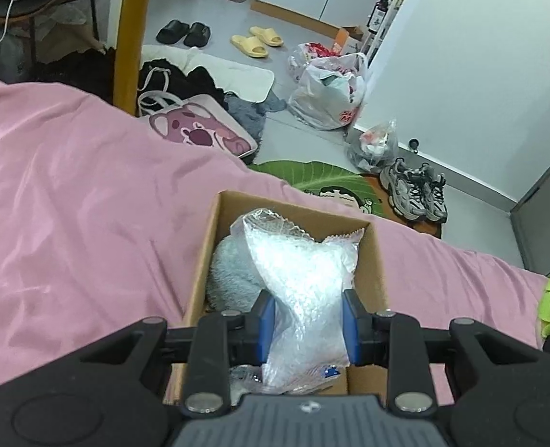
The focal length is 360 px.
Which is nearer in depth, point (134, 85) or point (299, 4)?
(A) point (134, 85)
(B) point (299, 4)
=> A
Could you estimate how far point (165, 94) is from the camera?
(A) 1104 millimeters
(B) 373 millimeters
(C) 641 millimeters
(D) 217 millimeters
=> A
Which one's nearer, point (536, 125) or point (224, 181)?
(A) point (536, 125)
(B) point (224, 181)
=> B
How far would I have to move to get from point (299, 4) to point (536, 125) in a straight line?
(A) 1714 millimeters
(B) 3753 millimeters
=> A
